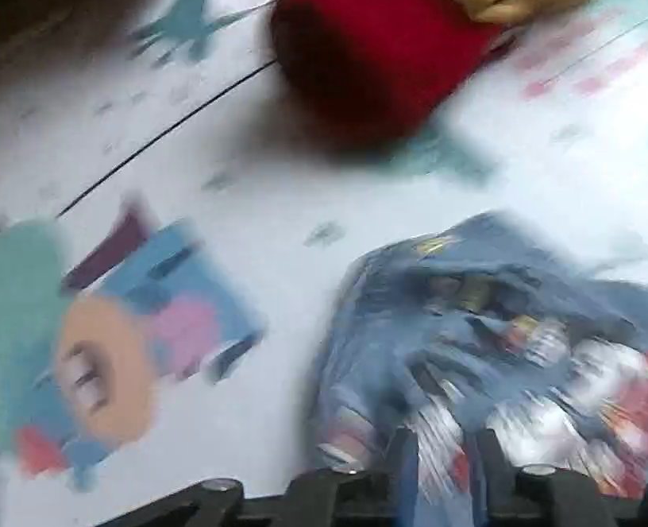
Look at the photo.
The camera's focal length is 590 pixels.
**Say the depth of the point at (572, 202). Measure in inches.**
18.7 in

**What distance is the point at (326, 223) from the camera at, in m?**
0.523 m

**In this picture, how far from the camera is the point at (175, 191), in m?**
0.591 m

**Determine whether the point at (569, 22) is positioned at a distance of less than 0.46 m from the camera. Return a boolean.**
false

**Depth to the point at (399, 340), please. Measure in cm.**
42.9 cm

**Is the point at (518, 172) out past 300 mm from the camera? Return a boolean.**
true

